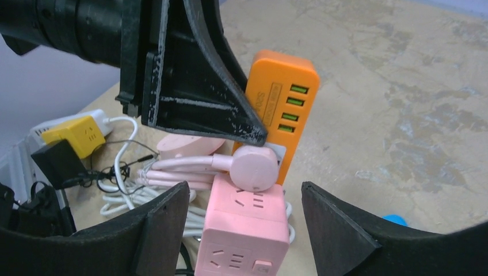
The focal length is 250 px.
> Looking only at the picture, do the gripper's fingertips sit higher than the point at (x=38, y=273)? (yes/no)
Yes.
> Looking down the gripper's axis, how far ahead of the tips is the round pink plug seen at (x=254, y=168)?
2.8 cm along the approach axis.
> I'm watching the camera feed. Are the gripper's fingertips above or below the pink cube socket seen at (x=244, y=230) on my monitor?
The gripper's fingertips appear above the pink cube socket seen at (x=244, y=230) in the image.
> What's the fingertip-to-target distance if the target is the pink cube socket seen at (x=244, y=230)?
It's 3.5 cm.
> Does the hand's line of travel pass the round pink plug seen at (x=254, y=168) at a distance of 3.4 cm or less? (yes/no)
Yes.
